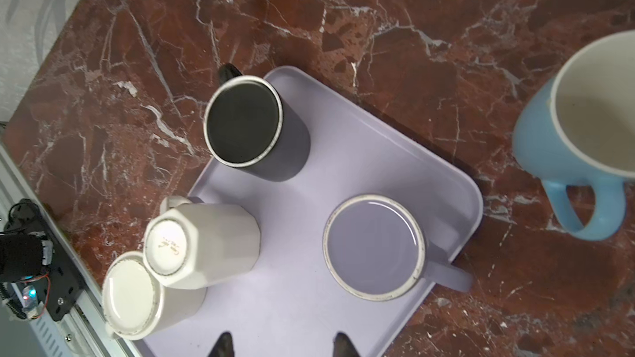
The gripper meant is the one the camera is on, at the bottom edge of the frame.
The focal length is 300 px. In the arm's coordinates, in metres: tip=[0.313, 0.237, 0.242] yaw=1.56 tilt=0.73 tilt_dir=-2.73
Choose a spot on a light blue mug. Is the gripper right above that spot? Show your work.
Light blue mug: at (608, 115)
Where the gripper would land: (347, 282)
Gap right in the picture ≈ 0.197 m
Gap up in the picture ≈ 0.120 m
Picture right, in the arm's axes = (cos(yaw), sin(yaw)) = (cos(1.56), sin(1.56)) = (0.011, 1.000)
Picture up, in the arm's axes = (-sin(yaw), cos(yaw)) = (-1.000, 0.011)
Move = gap right × picture right + gap up × picture up = 0.197 × (0.011, 1.000) + 0.120 × (-1.000, 0.011) = (-0.118, 0.198) m
Goal = tip + move = (0.313, 0.237) + (-0.118, 0.198) = (0.195, 0.435) m
Distance to move = √((-0.118)² + 0.198²) = 0.230 m
Lined up (within 0.02 m)? 0.230 ≥ 0.02, so no
